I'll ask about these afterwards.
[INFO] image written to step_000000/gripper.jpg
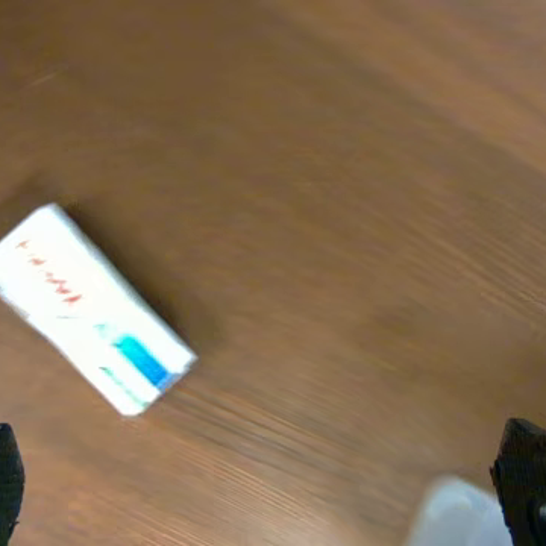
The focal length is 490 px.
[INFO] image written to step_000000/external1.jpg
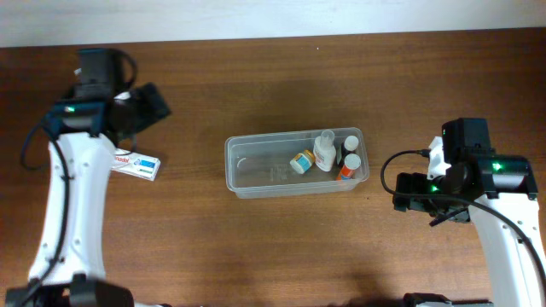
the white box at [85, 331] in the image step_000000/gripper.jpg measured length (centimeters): 12
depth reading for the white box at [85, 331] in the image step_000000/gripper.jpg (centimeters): 28
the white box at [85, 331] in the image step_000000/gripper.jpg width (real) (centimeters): 5
